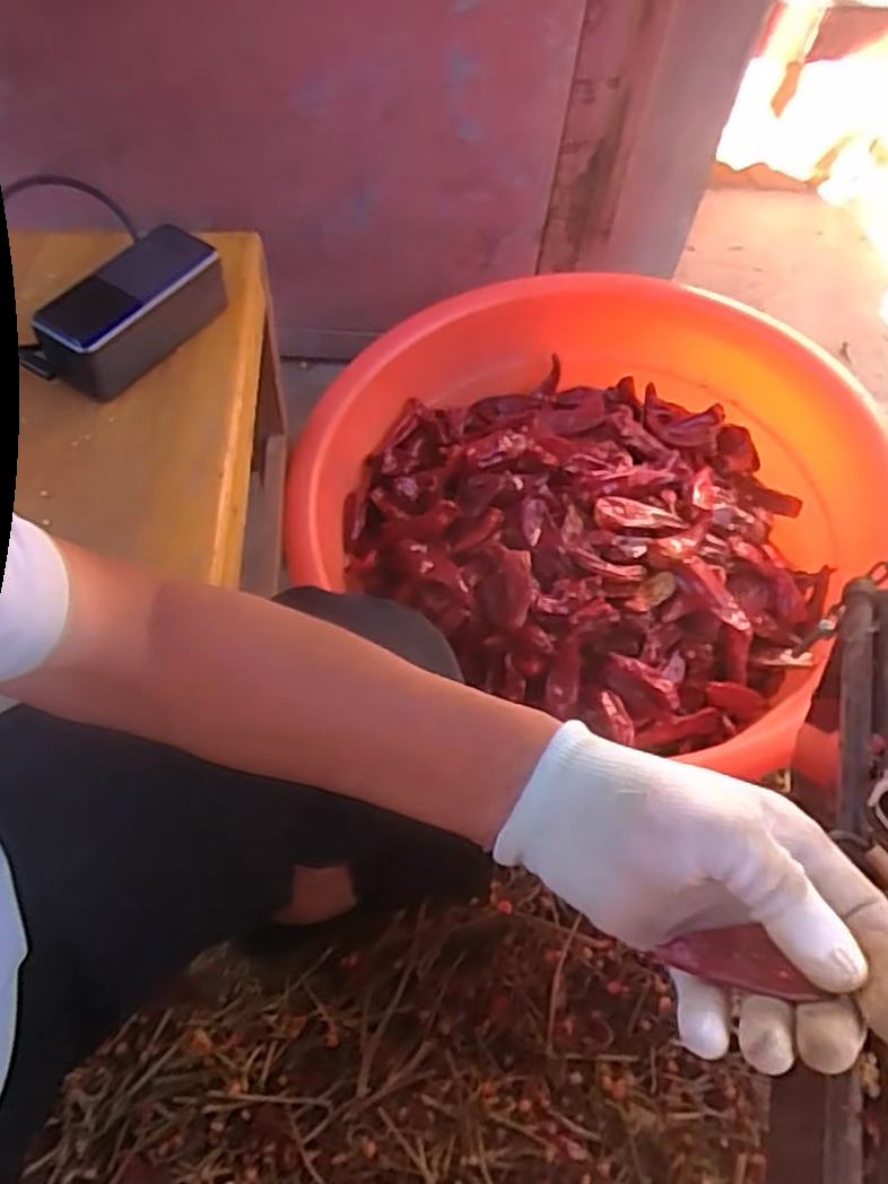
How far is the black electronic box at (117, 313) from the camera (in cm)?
56.8
